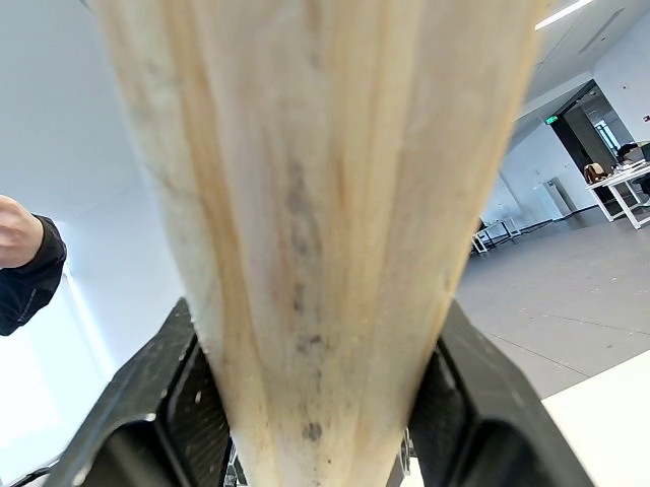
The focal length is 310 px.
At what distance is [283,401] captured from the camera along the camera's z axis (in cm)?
6.3

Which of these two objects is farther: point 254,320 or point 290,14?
point 254,320

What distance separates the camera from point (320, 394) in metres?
0.061

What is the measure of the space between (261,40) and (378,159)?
0.019m

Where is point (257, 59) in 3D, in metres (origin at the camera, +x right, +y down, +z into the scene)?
(-0.007, -0.023, 0.035)

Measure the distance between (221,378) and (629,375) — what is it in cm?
73.9

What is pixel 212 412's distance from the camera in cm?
6.5

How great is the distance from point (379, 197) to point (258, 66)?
0.022m

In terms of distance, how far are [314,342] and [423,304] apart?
0.020 metres

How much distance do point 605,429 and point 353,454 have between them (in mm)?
591

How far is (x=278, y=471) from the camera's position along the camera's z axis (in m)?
0.078

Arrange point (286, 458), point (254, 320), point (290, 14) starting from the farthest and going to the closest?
point (286, 458), point (254, 320), point (290, 14)

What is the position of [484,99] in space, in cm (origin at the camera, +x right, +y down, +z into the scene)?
(2.1, -2.1, 3.9)

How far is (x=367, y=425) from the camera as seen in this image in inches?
2.67

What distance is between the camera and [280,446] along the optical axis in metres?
0.072

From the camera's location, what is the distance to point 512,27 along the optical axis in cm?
3.6

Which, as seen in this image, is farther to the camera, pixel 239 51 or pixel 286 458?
pixel 286 458

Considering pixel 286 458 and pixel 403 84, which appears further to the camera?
pixel 286 458

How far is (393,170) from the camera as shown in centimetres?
4.2

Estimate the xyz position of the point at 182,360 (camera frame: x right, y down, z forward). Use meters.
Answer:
(-0.026, 0.018, 0.058)

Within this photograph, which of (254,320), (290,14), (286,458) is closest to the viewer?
(290,14)

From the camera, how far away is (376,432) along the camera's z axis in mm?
70
